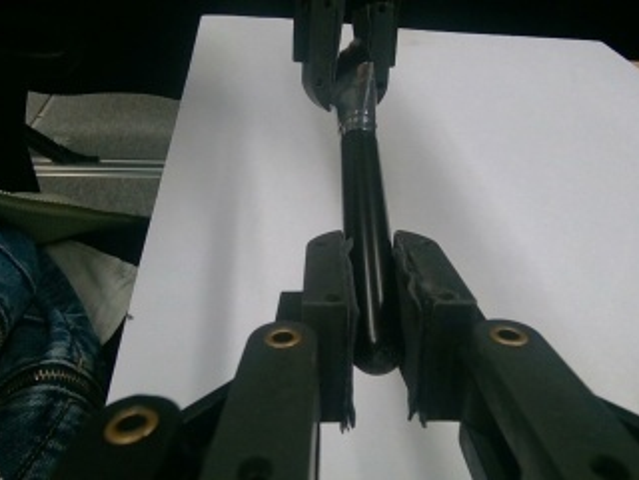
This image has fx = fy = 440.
- Okay, how far behind the surface at x=4, y=423 does the surface at x=292, y=119 sit (inches)? Round it. Answer in JSON.
- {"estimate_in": 6}
- Distance of the surface at x=412, y=249 from the lens (inches)? Round it. Answer in JSON.
- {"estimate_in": 4}
- Which of these is closer to the viewer: the surface at x=524, y=229 or the surface at x=272, y=41? Answer in JSON.
- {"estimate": "surface at x=524, y=229"}
- Is the surface at x=550, y=287 set back farther from the camera than the surface at x=156, y=353? Answer in JSON.
- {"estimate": true}
